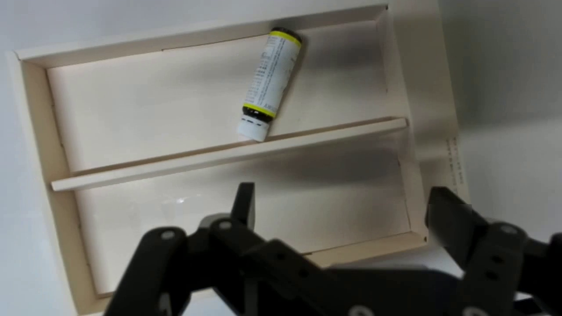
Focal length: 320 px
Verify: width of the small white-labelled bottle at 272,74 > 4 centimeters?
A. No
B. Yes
A. No
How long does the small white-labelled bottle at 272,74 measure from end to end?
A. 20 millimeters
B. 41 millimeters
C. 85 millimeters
C. 85 millimeters
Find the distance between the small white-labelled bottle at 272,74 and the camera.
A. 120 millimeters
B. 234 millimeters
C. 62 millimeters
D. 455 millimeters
B. 234 millimeters
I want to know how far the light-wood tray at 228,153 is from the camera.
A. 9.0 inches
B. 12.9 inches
A. 9.0 inches
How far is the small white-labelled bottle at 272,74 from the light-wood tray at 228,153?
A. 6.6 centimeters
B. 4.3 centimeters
A. 6.6 centimeters
